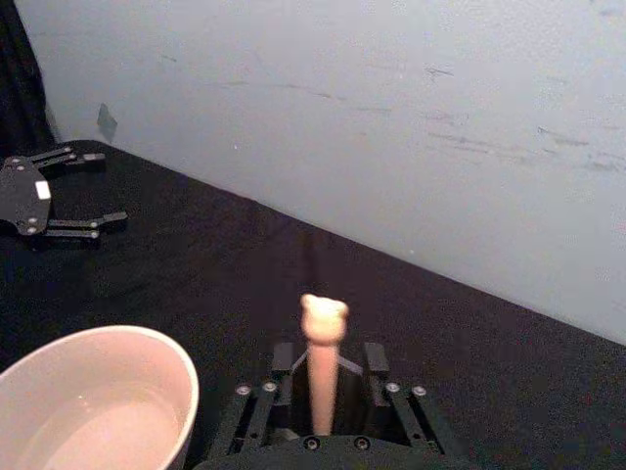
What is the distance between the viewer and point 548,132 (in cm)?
33.9

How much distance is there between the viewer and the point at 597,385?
335 mm

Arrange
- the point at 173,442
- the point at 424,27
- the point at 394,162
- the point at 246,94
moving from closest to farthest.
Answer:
1. the point at 173,442
2. the point at 424,27
3. the point at 394,162
4. the point at 246,94

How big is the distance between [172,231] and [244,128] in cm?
17.5

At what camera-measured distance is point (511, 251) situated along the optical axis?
0.405 metres

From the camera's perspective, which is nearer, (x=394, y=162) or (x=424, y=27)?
(x=424, y=27)

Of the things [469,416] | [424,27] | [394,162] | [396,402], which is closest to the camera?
[396,402]

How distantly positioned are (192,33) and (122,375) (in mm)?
449

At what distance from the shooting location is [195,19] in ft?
1.667

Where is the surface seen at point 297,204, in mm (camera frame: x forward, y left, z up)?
(550, 18, 44)

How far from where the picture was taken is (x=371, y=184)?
0.467 meters

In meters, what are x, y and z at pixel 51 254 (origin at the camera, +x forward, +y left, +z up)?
(0.458, 0.311, -0.023)

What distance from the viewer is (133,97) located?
2.162 feet

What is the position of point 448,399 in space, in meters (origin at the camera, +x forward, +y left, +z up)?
(0.320, -0.115, -0.137)

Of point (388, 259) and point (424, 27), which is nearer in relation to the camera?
point (424, 27)

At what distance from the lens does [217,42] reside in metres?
0.505

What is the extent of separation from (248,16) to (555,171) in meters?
0.379

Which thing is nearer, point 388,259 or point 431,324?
point 431,324

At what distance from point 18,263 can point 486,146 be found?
0.526 metres

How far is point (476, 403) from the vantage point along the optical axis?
31.7 centimetres

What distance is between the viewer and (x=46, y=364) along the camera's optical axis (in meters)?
0.260

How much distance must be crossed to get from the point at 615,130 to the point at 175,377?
0.391 metres

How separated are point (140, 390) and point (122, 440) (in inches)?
1.34
